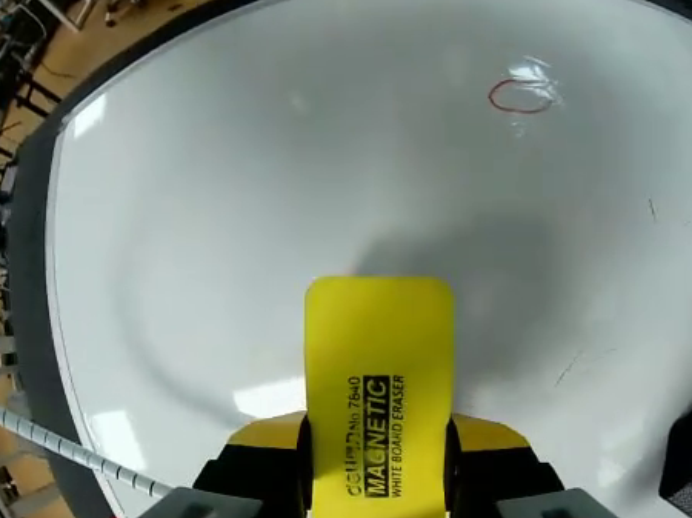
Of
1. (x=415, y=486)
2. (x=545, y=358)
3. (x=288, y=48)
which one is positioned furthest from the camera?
(x=288, y=48)

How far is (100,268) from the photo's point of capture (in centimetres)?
17.9

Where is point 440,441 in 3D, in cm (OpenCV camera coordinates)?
(2.8, 5.5, 8.4)

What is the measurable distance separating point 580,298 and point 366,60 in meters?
0.185

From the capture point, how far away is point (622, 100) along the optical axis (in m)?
0.149

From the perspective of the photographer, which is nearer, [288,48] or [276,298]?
[276,298]

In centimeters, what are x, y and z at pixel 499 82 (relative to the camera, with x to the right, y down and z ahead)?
(9.0, -11.0, 16.1)

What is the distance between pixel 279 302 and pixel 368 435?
0.088 metres

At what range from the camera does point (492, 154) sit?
155mm

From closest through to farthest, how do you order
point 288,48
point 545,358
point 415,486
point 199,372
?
point 415,486
point 545,358
point 199,372
point 288,48

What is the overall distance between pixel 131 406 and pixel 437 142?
247 mm

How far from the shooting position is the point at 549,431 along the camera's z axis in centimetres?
13.1

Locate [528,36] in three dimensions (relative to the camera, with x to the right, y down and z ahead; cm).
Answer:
(12.3, -16.3, 16.4)

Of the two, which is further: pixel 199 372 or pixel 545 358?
pixel 199 372

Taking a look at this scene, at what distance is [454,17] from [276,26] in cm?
12.6

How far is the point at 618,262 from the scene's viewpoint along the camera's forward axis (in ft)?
0.450

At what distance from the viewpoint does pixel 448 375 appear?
0.290 feet

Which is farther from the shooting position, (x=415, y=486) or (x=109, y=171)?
(x=109, y=171)

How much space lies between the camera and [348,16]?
181 mm

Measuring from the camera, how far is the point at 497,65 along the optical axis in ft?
0.533

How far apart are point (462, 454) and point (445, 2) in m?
0.267

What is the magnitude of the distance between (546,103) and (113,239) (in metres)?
0.293

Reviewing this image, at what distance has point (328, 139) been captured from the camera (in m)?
0.167
